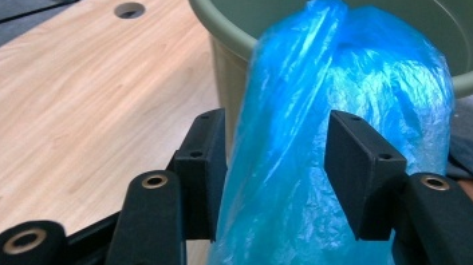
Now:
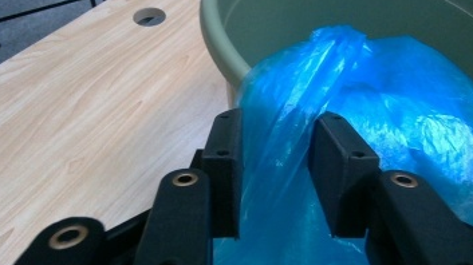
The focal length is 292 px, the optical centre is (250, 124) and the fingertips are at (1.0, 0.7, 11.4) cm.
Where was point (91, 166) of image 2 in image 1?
[75, 142]
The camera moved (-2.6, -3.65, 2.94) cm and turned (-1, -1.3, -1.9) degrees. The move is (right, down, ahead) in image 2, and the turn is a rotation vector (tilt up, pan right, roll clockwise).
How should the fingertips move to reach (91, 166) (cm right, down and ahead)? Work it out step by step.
Match in image 1: (75, 142)
Lens distortion: small
Corrected for the turn = (75, 142) rotated by (1, 1.3, 1.9) degrees = (84, 131)
Parallax in y = 131 - 166 = -35 px
Pixels from centre = 131 - 124 = 7 px
Depth = (focal length * move down - pixels from centre * move ahead) / parallax = (292 * (-3.65) - 7 * 2.94) / (-35) = (-1065.8 - 20.58) / (-35) = -1086.38 / (-35) = 31.0 cm
Right of the camera: about -17.0 cm
Down from the camera: about 4.5 cm
Offset = (right, down, depth) - fingertips = (-17.0, 4.5, 31.0) - (1.0, 0.7, 11.4) = (-18.0, 3.8, 19.6) cm
Between the fingers? no
